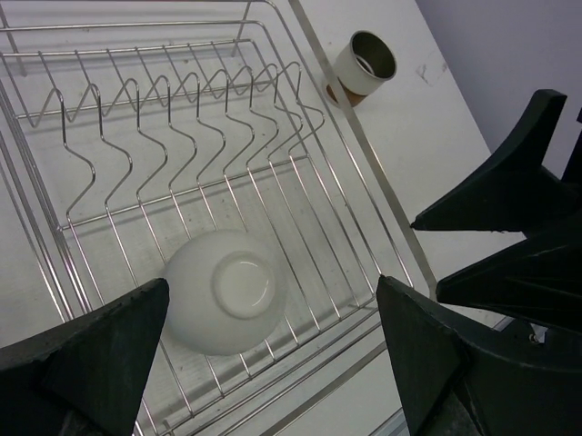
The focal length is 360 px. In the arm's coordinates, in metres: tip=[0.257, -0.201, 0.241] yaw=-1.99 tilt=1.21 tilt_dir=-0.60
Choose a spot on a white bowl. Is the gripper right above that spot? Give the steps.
White bowl: pixel (225, 277)
Where the gripper would land: (202, 306)
Error right in the image: about 0.017 m
Error up in the image: about 0.024 m
Image right, in the arm's axes = (cos(yaw), sin(yaw)) = (cos(-1.99), sin(-1.99)) = (-0.407, -0.913)
Image up, in the arm's axes = (-sin(yaw), cos(yaw)) = (0.913, -0.407)
Move = error right * image right + error up * image up = 0.017 * (-0.407, -0.913) + 0.024 * (0.913, -0.407) = (0.015, -0.025) m
New position = tip + move = (0.257, -0.201) + (0.015, -0.025) = (0.272, -0.226) m
Length of the move = sqrt(0.015^2 + (-0.025)^2) = 0.029 m
Lined up (within 0.02 m)? 0.029 >= 0.02, so no
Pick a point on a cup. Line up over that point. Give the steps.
Cup: pixel (368, 74)
Where the gripper would land: (202, 306)
Error right in the image: about 0.190 m
Error up in the image: about 0.301 m
Image right, in the arm's axes = (cos(yaw), sin(yaw)) = (cos(-1.99), sin(-1.99)) = (-0.407, -0.913)
Image up, in the arm's axes = (-sin(yaw), cos(yaw)) = (0.913, -0.407)
Move = error right * image right + error up * image up = 0.190 * (-0.407, -0.913) + 0.301 * (0.913, -0.407) = (0.197, -0.296) m
New position = tip + move = (0.257, -0.201) + (0.197, -0.296) = (0.454, -0.497) m
Length of the move = sqrt(0.197^2 + (-0.296)^2) = 0.356 m
Lined up already (within 0.02 m)? 0.356 >= 0.02, so no
